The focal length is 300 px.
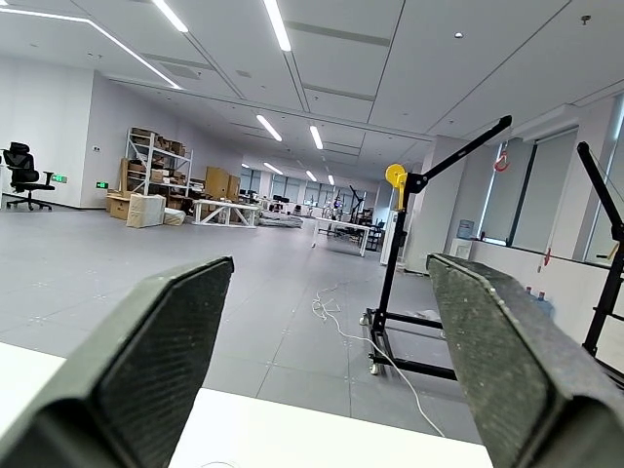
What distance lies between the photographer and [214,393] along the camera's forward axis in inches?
16.62

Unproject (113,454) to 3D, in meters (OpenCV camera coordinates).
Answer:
(-0.038, 0.038, 0.053)

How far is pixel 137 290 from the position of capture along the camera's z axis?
0.219ft

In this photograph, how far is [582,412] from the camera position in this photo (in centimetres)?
4.8

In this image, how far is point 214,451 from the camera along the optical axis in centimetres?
33.0

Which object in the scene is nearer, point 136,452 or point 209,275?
point 136,452

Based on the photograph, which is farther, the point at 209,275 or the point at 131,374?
the point at 209,275

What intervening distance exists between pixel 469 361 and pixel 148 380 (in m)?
0.074

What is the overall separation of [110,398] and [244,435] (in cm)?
37.4

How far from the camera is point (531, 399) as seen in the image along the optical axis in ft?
0.181

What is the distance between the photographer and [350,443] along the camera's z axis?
1.243 ft

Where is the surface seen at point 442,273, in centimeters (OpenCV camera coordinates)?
(3.6, 0.8, 8.9)

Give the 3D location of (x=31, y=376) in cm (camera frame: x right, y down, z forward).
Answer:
(-38.1, 16.9, 38.3)

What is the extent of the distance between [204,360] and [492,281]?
0.078 metres

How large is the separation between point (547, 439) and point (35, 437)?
0.276ft

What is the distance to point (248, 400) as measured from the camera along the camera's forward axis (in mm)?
421

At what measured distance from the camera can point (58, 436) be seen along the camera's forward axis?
4.6cm

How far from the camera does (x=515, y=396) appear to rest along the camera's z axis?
0.059 m

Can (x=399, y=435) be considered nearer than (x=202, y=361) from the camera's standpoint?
No

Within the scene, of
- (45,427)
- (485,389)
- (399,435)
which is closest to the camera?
(45,427)

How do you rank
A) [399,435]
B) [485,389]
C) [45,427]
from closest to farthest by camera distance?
[45,427] → [485,389] → [399,435]
